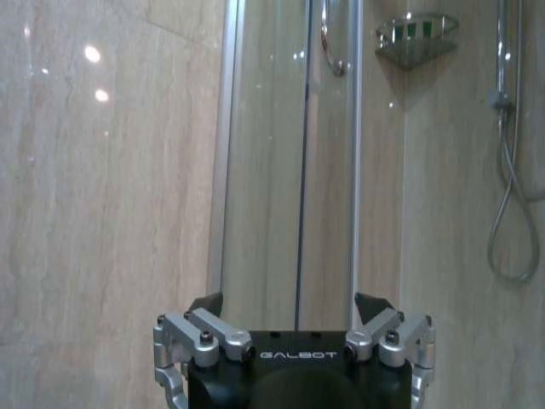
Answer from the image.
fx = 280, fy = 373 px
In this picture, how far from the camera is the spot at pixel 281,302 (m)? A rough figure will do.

0.91

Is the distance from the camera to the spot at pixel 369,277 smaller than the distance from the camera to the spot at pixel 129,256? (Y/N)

N

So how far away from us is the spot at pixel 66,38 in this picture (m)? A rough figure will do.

0.64

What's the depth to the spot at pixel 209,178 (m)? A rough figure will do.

0.80

